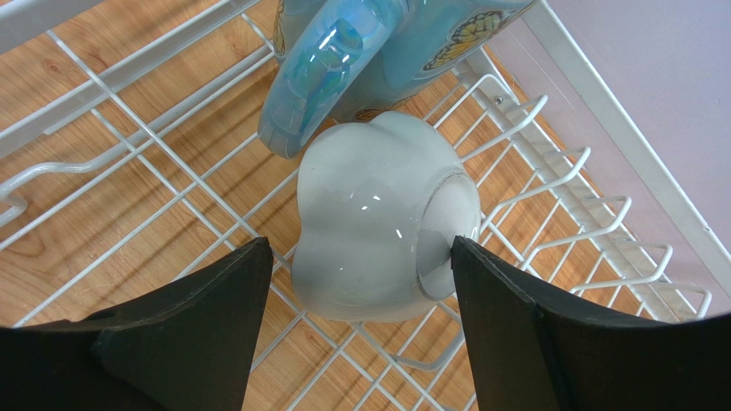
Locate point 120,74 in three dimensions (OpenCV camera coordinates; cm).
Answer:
(-10.2, -5.5, 15.4)

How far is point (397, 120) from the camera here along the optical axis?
0.154 m

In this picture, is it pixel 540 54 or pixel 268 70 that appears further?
pixel 540 54

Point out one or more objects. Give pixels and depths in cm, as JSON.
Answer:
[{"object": "blue mug", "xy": [361, 51], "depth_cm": 10.1}, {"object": "white rounded small bowl", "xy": [378, 227], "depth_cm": 12.9}]

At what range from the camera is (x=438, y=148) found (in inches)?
5.72

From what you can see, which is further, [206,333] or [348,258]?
[348,258]

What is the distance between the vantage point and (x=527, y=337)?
3.07 inches

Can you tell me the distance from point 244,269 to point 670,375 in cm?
10.5

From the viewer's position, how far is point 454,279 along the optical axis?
14.1cm

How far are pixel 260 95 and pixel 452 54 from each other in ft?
0.434

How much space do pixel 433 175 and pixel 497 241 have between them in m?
0.161

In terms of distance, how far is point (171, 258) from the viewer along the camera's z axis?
199 millimetres

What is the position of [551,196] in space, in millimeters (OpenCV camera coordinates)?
(160, -6, 307)

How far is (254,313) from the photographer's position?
0.419 feet

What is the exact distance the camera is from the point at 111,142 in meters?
0.197

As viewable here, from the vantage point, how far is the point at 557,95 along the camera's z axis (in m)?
0.295

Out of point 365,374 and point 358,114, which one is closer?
point 358,114
